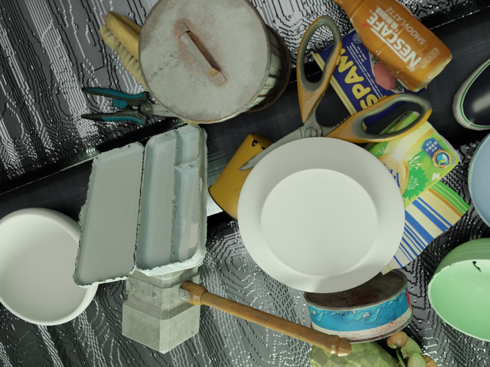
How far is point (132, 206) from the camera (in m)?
0.59
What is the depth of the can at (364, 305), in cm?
59.2
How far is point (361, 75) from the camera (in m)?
0.55
